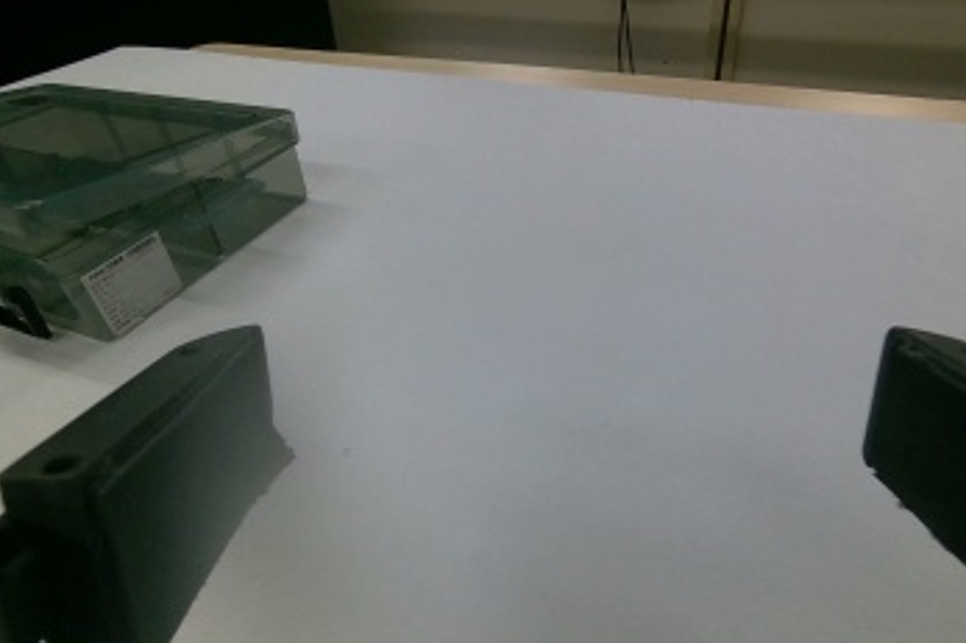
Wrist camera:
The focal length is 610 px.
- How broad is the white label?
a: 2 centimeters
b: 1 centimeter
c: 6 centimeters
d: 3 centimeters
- d: 3 centimeters
